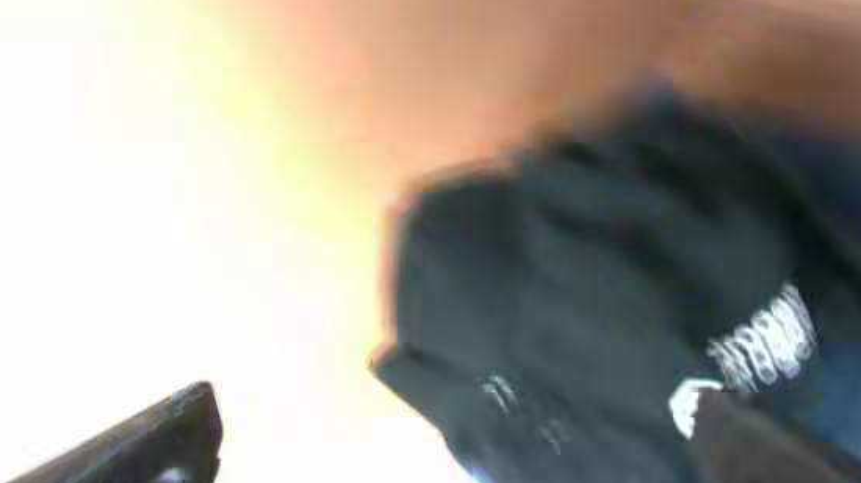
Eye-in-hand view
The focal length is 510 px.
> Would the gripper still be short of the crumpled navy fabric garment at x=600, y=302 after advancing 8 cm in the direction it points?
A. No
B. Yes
B. Yes
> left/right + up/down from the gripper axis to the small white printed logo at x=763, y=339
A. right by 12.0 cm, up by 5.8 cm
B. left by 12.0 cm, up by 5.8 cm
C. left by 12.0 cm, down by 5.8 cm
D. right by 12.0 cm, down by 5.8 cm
D. right by 12.0 cm, down by 5.8 cm
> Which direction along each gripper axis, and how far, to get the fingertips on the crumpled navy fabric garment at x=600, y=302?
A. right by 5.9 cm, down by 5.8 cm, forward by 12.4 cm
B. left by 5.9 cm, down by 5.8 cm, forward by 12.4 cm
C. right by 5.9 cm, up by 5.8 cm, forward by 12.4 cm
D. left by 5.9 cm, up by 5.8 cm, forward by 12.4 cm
A. right by 5.9 cm, down by 5.8 cm, forward by 12.4 cm
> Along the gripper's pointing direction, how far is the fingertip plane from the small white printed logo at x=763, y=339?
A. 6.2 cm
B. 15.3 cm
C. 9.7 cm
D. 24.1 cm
C. 9.7 cm
